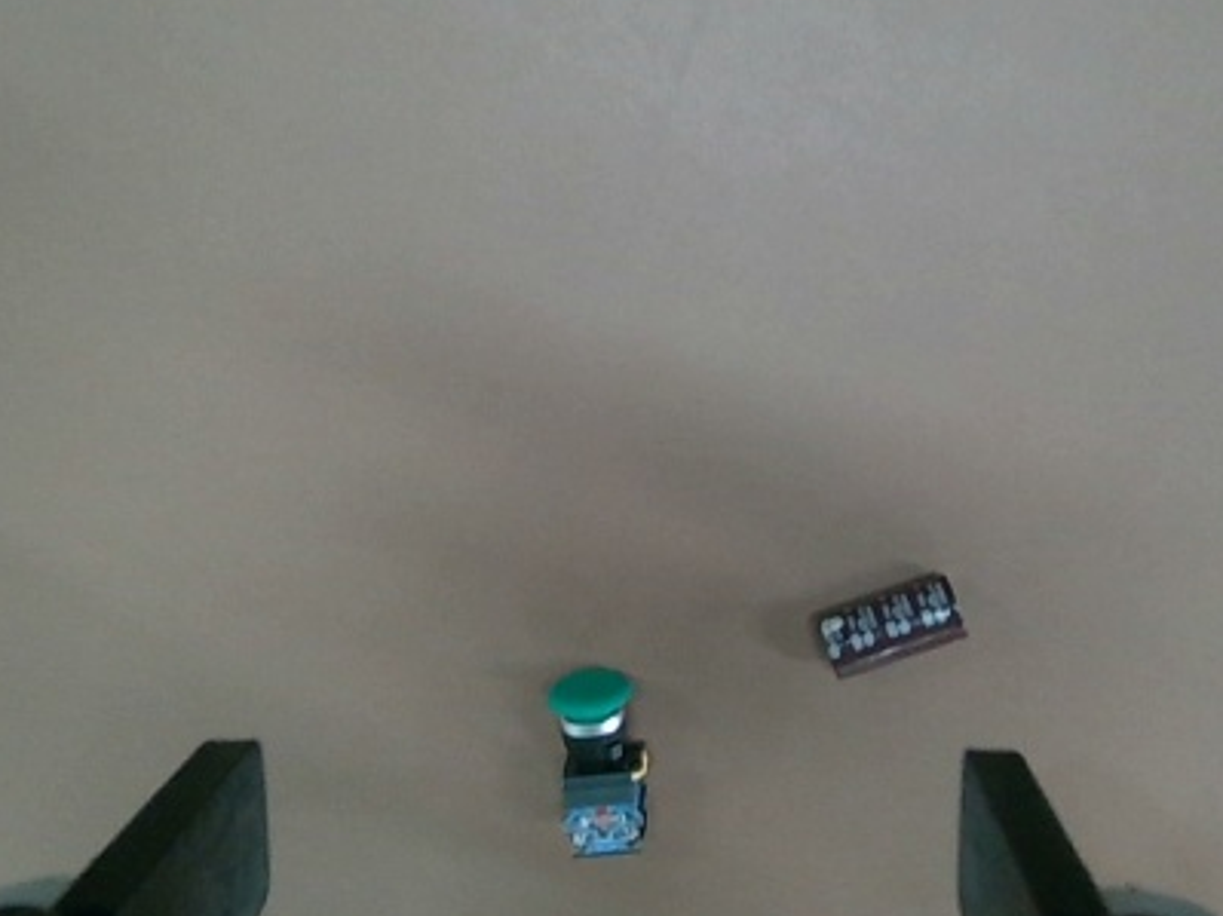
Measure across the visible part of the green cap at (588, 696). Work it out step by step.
Physical size ~ 3.6 cm
Opposite edges: (550, 696), (629, 696)
Apparent size = 629 - 550 = 79 px
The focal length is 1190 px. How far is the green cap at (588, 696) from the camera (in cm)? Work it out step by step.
Depth = focal length * physical size / apparent size = 1190 * 3.6 / 79 = 54.2 cm
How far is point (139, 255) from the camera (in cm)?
53.5
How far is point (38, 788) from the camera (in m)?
0.569
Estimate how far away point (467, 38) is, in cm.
51.9
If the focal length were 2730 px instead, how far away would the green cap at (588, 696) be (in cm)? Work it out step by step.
Depth = focal length * physical size / apparent size = 2730 * 3.6 / 79 = 124.4 cm
